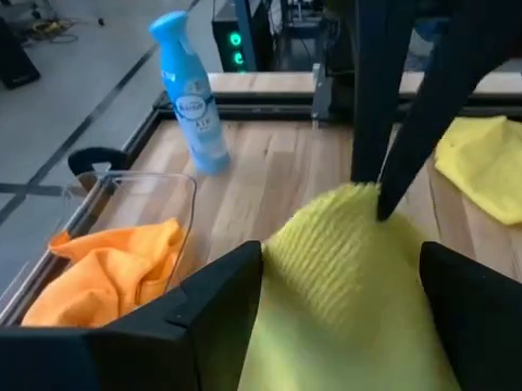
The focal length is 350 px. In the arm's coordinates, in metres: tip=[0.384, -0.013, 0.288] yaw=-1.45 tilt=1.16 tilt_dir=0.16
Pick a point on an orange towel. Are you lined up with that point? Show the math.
Orange towel: pixel (123, 259)
Going straight down, the gripper lands at: (346, 260)
Offset right in the image ≈ -0.240 m
Offset up in the image ≈ 0.168 m
Image right, in the arm's axes = (cos(yaw), sin(yaw)) = (cos(-1.45), sin(-1.45)) = (0.121, -0.993)
Image up, in the arm's axes = (-sin(yaw), cos(yaw)) = (0.993, 0.121)
Move = offset right × image right + offset up × image up = -0.240 × (0.121, -0.993) + 0.168 × (0.993, 0.121) = (0.138, 0.259) m
Target = tip + move = (0.384, -0.013) + (0.138, 0.259) = (0.522, 0.246) m
Length of the move = √(0.138² + 0.259²) = 0.293 m
Lined up (within 0.02 m)? 0.293 ≥ 0.02, so no
